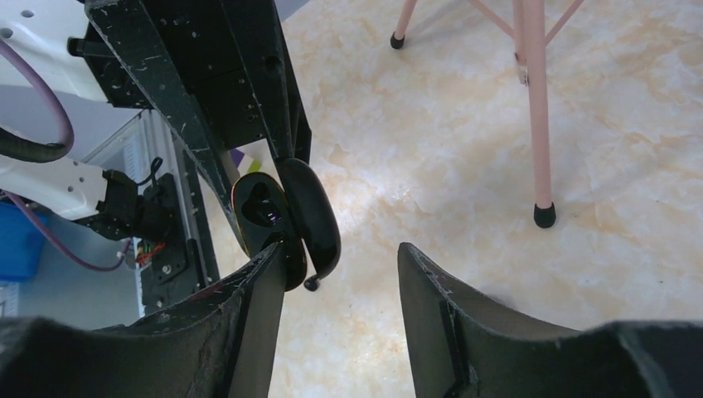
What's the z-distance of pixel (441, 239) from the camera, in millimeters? It's roughly 409mm from the lens.
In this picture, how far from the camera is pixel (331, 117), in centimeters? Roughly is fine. Estimated at 54cm.
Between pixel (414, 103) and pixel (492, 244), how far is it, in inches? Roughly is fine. Around 8in, point to point.
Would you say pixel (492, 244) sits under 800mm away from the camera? yep
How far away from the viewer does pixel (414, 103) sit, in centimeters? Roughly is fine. 48cm from the camera.
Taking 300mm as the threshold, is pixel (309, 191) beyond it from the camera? nope
